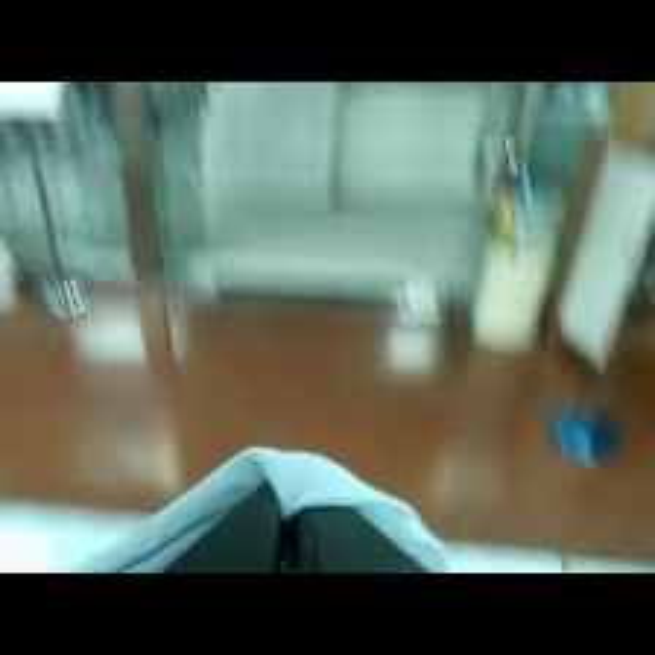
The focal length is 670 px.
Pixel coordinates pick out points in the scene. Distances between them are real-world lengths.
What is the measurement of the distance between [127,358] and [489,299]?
0.492m

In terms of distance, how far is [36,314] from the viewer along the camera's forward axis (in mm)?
968

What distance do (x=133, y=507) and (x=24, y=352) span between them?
0.350 m

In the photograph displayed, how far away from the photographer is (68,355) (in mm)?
870

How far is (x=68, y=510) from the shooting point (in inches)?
24.98

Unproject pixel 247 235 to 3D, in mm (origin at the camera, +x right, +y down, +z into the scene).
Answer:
(-55, -191, 990)

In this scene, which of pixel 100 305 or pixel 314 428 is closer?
pixel 314 428

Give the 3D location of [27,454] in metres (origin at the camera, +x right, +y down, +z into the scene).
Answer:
(-0.271, 0.095, 0.708)

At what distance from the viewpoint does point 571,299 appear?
2.762 ft

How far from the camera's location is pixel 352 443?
2.371ft

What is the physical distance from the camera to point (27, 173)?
3.035 ft

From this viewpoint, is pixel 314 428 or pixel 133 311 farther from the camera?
pixel 133 311

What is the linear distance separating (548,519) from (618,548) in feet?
0.201

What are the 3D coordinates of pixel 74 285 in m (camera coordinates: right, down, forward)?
(-0.318, -0.120, 1.016)

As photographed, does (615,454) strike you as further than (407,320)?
No

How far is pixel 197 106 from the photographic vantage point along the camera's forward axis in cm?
87.0

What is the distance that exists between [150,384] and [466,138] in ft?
1.731

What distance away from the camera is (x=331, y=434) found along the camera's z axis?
0.734 meters

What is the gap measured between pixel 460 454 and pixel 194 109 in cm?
54.8

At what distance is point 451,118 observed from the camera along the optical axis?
883mm

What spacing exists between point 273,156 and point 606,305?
47.2 cm
